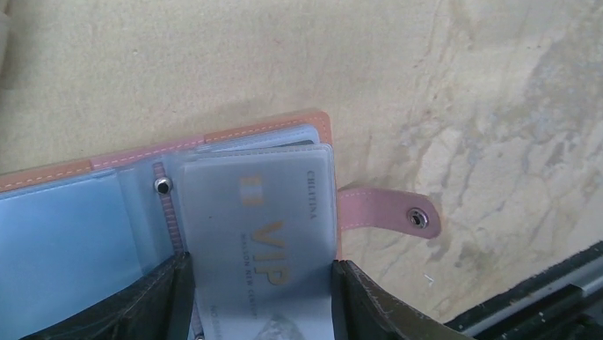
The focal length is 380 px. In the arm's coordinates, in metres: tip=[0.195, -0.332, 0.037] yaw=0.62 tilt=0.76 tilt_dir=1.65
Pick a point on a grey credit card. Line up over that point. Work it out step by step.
Grey credit card: at (255, 195)
Going straight down, the gripper lands at: (264, 265)
Offset right in the image ≈ -0.005 m
Offset up in the image ≈ 0.028 m
Image right, in the arm's axes = (cos(yaw), sin(yaw)) = (cos(0.62), sin(0.62)) = (0.814, 0.581)
Image up, in the arm's axes = (-sin(yaw), cos(yaw)) = (-0.581, 0.814)
Move = offset right · image right + offset up · image up = -0.005 · (0.814, 0.581) + 0.028 · (-0.581, 0.814) = (-0.020, 0.020) m
New position = tip + move = (0.195, -0.332) + (-0.020, 0.020) = (0.175, -0.312) m
Length of the move = √((-0.020)² + 0.020²) = 0.028 m
Already lined up (within 0.02 m)? 0.028 ≥ 0.02, so no
